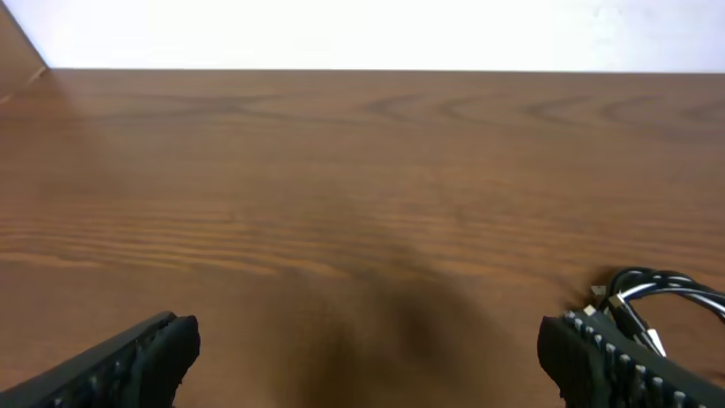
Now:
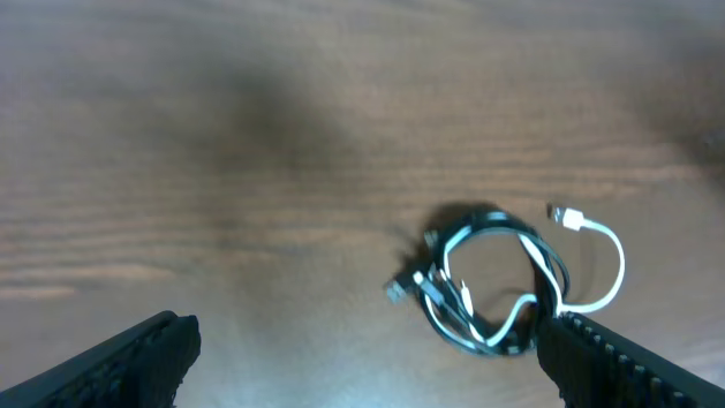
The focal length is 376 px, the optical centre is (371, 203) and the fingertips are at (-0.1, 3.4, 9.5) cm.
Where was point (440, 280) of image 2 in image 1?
[620, 316]
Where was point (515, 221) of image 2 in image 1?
[706, 288]
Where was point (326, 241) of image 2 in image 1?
[487, 276]
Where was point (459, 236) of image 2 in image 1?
[639, 288]
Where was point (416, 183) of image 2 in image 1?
[578, 245]
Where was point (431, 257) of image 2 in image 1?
[602, 303]
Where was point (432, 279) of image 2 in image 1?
[607, 315]
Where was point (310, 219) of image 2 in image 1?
[472, 257]
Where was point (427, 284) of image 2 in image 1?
[599, 316]
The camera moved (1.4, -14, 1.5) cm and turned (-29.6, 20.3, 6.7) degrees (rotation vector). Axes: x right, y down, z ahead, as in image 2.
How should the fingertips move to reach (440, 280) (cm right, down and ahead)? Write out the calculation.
Same point in image 1: (620, 316)
Lens distortion: small
With the camera's turn undone = (620, 316) rotated by (29.6, -20.3, -6.7) degrees = (456, 95)
Disparity in y = 95 - 280 = -185 px
Pixels from centre = 95 - 203 = -108 px
Depth = (focal length * move down - pixels from centre * move ahead) / disparity = (376 * (-14) - (-108) * 1.5) / (-185) = (-5264 - (-162)) / (-185) = -5102 / (-185) = 27.6 cm
Right of the camera = (x - centre x) * depth / focal length = (440 - 371) * 27.6 / 376 = 5.1 cm
Down from the camera = (y - centre y) * depth / focal length = (280 - 203) * 27.6 / 376 = 5.7 cm
From the fingertips = (right, down, depth) - fingertips = (5.1, 5.7, 27.6) - (-0.1, 3.4, 9.5) = (5.2, 2.3, 18.1) cm
Would the fingertips close on that exact spot? no
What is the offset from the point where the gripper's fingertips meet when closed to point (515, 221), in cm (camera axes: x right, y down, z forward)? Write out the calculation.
Same point in image 1: (706, 288)
Lens distortion: small
With the camera's turn undone = (706, 288) rotated by (29.6, -20.3, -6.7) degrees = (521, 63)
Disparity in y = 63 - 221 = -158 px
Pixels from centre = 63 - 203 = -140 px
Depth = (focal length * move down - pixels from centre * move ahead) / disparity = (376 * (-14) - (-140) * 1.5) / (-158) = (-5264 - (-210)) / (-158) = -5054 / (-158) = 32.0 cm
Right of the camera = (x - centre x) * depth / focal length = (515 - 371) * 32.0 / 376 = 12.3 cm
Down from the camera = (y - centre y) * depth / focal length = (221 - 203) * 32.0 / 376 = 1.5 cm
From the fingertips = (right, down, depth) - fingertips = (12.3, 1.5, 32.0) - (-0.1, 3.4, 9.5) = (12.4, -1.9, 22.5) cm
Would the fingertips close on that exact spot? no
